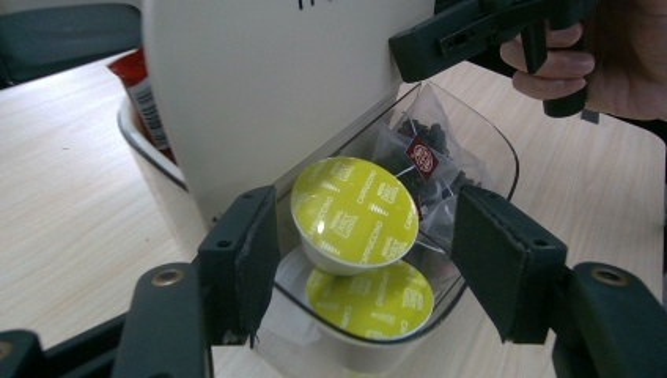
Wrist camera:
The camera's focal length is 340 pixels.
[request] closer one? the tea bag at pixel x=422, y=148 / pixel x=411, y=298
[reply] The closer one is pixel x=411, y=298.
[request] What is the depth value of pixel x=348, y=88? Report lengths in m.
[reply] Close to 0.157 metres.
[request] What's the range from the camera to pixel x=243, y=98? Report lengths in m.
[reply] Pixel x=243, y=98 sits about 0.108 metres away.
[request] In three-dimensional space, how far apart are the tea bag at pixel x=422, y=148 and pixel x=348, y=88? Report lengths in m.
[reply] Estimated: 0.061 metres.
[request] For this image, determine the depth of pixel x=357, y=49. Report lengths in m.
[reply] The depth is 0.151 metres.
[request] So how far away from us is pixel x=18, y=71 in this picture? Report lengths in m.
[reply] Estimated at 0.792 metres.
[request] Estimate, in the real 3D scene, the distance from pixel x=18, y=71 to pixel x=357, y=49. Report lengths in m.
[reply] About 1.008 metres.
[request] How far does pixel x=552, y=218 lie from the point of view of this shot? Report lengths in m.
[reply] It's 0.305 metres away.
